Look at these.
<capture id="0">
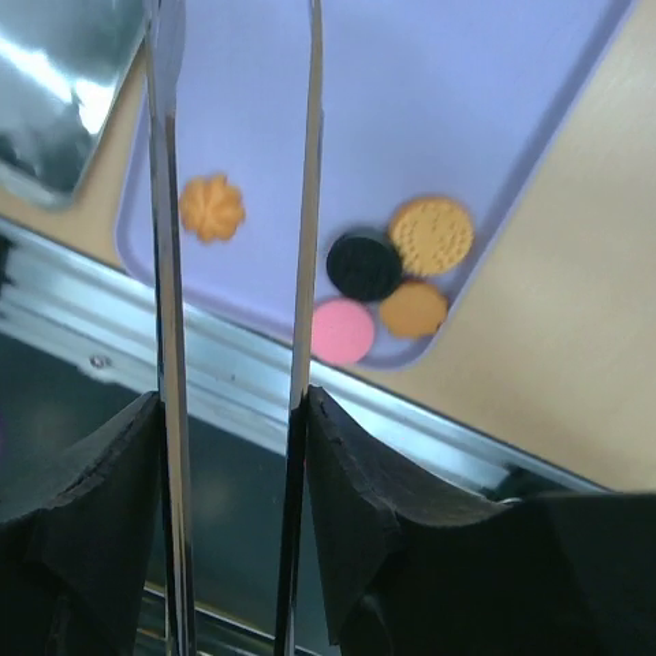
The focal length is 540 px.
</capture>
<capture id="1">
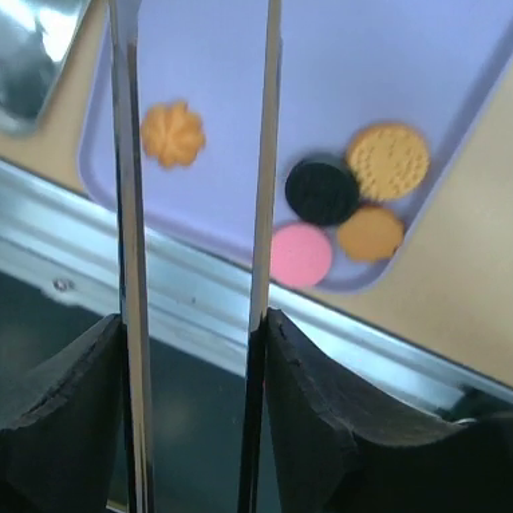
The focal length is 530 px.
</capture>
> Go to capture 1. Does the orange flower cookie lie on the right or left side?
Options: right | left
left
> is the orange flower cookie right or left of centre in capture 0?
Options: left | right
left
